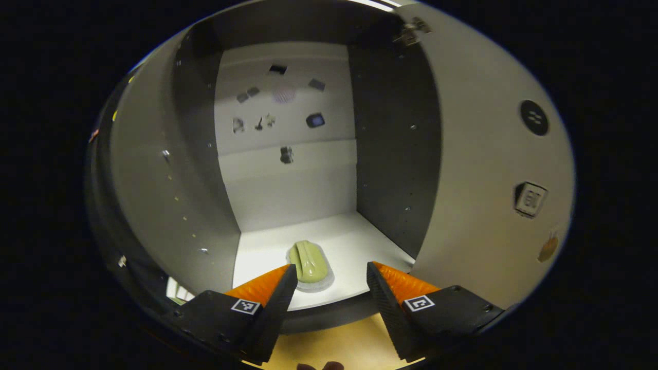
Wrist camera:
1. Camera distance of the point at x=436, y=137?
7.4 in, roughly.
2. closest to cam between the point at x=321, y=178 and the white shelf at x=360, y=241?
The white shelf at x=360, y=241 is the nearer one.
3. Is the point at x=305, y=271 less than 20 in out from the lens? Write 1 for yes and 0 for no.
1
4. Estimate how far from the lens the point at x=225, y=132 is.
Roughly 12.7 in.
5. Pick the nearer of the point at x=338, y=269 and the point at x=466, y=203.
Closer: the point at x=466, y=203
